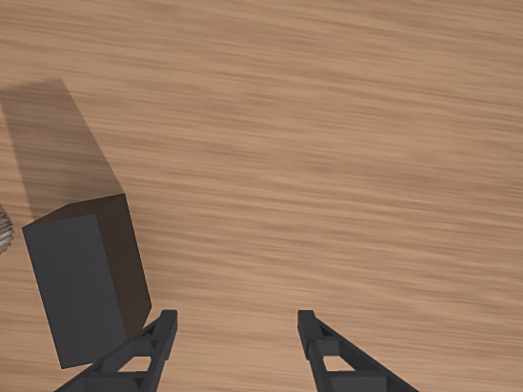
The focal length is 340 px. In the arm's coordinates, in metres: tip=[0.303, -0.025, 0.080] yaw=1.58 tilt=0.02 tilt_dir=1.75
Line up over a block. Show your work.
Block: at (89, 278)
Spot straight below the gripper: (234, 202)
Gap right in the picture ~ -0.090 m
Gap up in the picture ~ -0.034 m
Picture right, in the arm's axes = (cos(yaw), sin(yaw)) = (cos(1.58), sin(1.58)) = (-0.009, 1.000)
Picture up, in the arm's axes = (-sin(yaw), cos(yaw)) = (-1.000, -0.009)
Move = gap right * picture right + gap up * picture up = -0.090 * (-0.009, 1.000) + (-0.034) * (-1.000, -0.009) = (0.035, -0.090) m
New position = tip + move = (0.303, -0.025) + (0.035, -0.090) = (0.338, -0.115) m
Distance to move = sqrt(0.035**2 + (-0.090)**2) = 0.097 m
Lined up before the move (within 0.02 m)? 0.097 >= 0.02, so no
